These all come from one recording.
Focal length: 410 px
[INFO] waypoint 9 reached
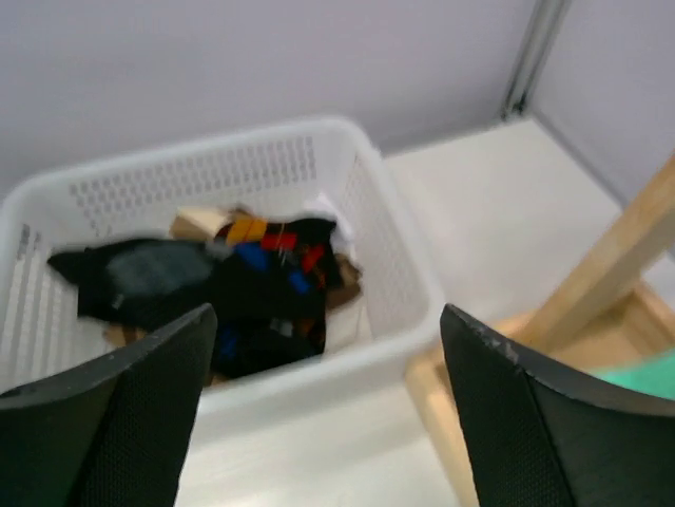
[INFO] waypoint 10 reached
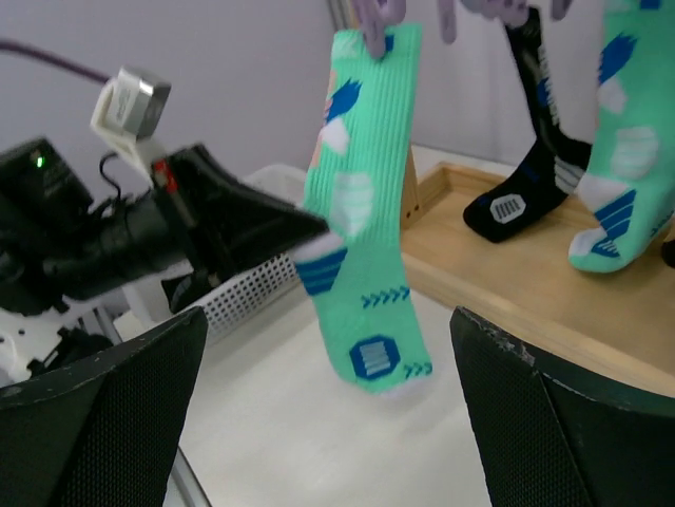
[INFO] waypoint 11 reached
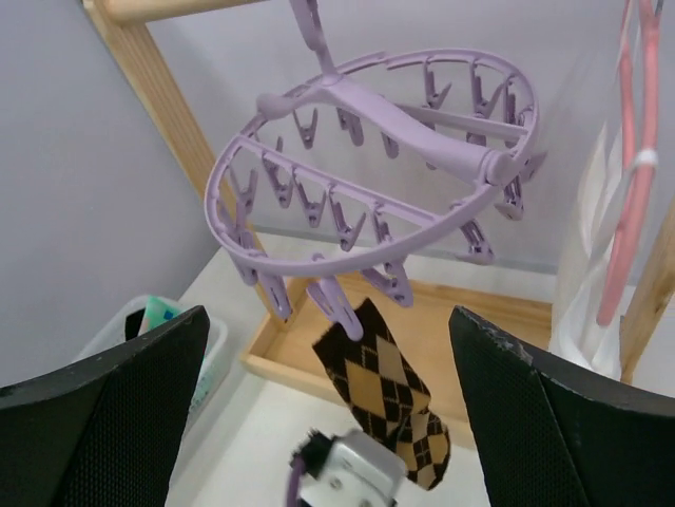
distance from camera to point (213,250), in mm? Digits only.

1054

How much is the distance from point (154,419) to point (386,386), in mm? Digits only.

265

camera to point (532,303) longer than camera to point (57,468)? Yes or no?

Yes

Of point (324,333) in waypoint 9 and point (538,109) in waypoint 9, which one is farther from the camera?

point (538,109) in waypoint 9

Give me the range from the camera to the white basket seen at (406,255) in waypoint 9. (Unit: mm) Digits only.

343

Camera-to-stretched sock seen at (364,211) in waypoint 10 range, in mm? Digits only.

340

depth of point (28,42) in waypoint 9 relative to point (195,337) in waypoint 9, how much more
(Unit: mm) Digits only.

250

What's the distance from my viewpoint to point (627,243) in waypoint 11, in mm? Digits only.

215

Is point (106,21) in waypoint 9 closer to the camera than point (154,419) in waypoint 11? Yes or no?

No

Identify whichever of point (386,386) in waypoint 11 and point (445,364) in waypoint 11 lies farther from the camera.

point (445,364) in waypoint 11

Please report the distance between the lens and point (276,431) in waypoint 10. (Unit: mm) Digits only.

484

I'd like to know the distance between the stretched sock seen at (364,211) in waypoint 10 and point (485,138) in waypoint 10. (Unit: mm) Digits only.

567

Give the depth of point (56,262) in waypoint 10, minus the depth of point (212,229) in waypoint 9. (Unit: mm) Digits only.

-125

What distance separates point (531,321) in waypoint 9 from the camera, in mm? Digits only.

320

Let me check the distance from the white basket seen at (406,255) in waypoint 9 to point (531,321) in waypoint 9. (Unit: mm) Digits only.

110

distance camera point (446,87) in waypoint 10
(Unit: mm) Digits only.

801

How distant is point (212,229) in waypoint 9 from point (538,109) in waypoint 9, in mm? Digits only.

504

